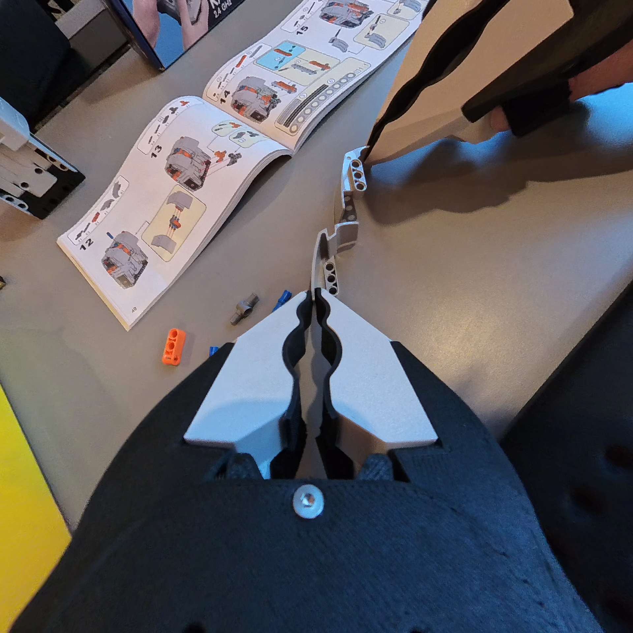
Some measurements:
> depth check: the printed box at pixel [178, 31] vs the curved grey panel at pixel [329, 253], which is farther
the printed box
> Depth of the spot at [25, 313] from the viewer in centimetres?
21.8 cm
> Work out how far the spot at [460, 107] is from the camera's viewpoint. Use centimetres.
12.6 cm
> Need to know if the spot at [11, 414] is further from the camera than the spot at [11, 280].
nope
> Tell me the distance from the viewpoint to the spot at [389, 343]. Use centimetres.
9.5 cm
> Report the point-to-point distance between the curved grey panel at pixel [329, 253] and the printed box at pixel [178, 31]. Use centimetres.
29.7 cm
> does the camera sit more than 9 cm from the spot at [572, 143]
yep
